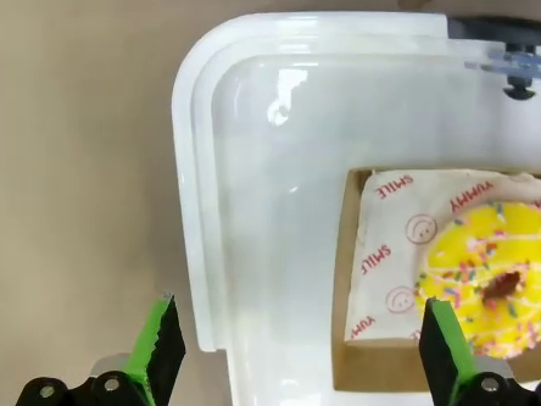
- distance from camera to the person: can't see any person
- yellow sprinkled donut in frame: yes
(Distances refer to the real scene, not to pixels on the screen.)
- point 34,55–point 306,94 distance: 16.3 cm
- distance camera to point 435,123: 21.1 cm
